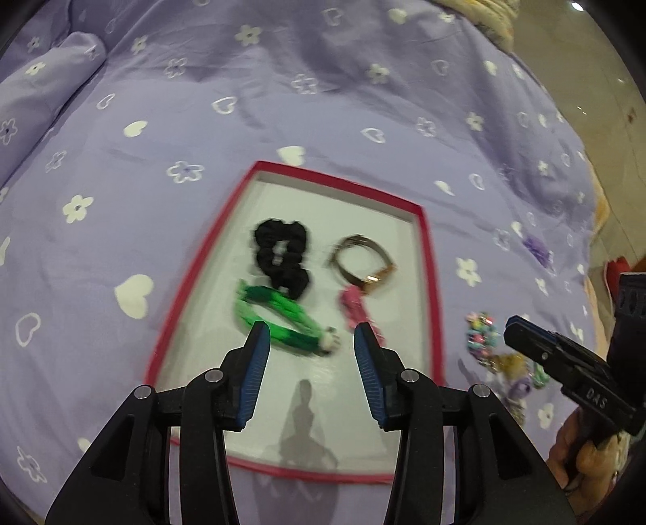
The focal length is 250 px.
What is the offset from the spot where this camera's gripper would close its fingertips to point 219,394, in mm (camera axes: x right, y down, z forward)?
(-30, 8, -60)

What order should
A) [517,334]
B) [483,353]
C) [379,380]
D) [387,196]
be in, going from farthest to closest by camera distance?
[387,196]
[483,353]
[517,334]
[379,380]

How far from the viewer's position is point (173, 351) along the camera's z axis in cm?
15.8

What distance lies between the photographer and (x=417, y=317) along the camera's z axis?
224mm

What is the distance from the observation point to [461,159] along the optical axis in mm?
409

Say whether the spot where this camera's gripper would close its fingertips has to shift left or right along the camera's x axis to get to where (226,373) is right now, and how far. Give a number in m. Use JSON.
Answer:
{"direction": "left", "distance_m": 0.030}

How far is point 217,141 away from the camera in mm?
284

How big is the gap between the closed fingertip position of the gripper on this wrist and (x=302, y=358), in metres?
0.066

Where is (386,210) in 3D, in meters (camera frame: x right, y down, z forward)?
(0.094, -0.069, 0.295)

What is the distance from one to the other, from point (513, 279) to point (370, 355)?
1.212 feet

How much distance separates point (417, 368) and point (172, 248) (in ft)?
0.803

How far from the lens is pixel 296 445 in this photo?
0.476 ft

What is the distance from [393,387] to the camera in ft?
0.238

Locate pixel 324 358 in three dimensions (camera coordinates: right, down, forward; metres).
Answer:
(0.011, 0.073, 0.188)

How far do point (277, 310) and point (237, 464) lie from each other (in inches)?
4.91

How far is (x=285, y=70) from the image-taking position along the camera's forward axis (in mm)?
322

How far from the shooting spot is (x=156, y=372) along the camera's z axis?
13.7 centimetres

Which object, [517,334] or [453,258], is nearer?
[517,334]

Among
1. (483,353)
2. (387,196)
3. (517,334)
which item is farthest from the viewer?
(387,196)

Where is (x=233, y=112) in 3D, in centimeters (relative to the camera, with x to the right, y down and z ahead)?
(-11.7, -22.9, 31.0)

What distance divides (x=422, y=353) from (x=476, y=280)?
152mm

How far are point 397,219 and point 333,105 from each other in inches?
9.07

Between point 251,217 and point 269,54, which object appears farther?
point 269,54

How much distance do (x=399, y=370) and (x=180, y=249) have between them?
0.202 metres

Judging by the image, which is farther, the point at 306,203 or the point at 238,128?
the point at 238,128

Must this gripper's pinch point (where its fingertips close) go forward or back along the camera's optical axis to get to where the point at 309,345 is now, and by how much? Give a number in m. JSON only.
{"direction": "forward", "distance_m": 0.051}

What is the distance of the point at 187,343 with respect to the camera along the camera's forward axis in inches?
6.67
